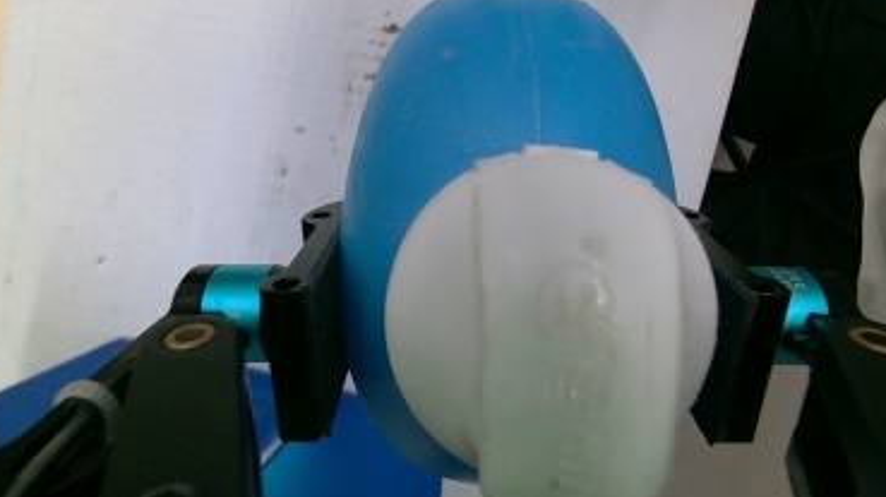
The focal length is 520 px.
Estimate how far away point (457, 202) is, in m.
0.062
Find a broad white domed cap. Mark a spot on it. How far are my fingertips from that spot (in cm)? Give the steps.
Where the fingertips would meet: at (501, 255), depth ≈ 11.2 cm
Broad white domed cap: at (551, 291), depth ≈ 5.4 cm
Forward = object depth - fingertip depth = 5.4 - 11.2 = -5.8 cm
Right of the fingertips ≈ 0.0 cm
Down from the fingertips ≈ 0.0 cm
Distance = √(forward² + right² + down²) = √((-5.8)² + 0.0² + 0.0²) = 5.8 cm
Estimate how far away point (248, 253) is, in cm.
37.1
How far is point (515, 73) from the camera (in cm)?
7.8
